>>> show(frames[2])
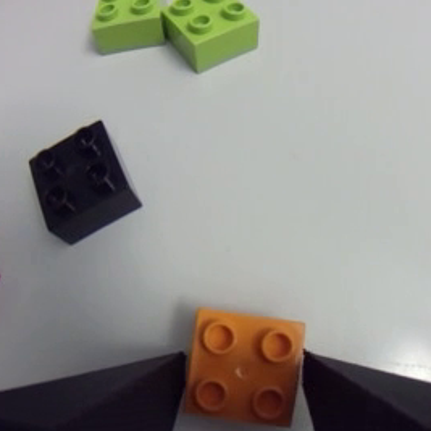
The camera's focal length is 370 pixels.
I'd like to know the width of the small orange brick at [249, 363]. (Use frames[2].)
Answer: 3.1 cm
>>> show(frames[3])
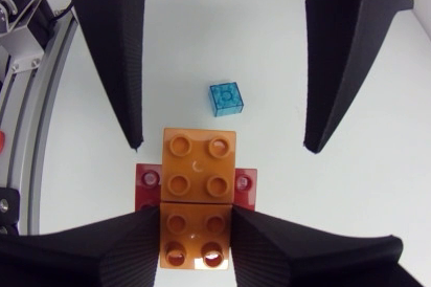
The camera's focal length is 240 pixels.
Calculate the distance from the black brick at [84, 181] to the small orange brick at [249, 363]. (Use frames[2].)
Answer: 7.8 cm
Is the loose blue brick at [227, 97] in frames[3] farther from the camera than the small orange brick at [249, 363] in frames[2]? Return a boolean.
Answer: true
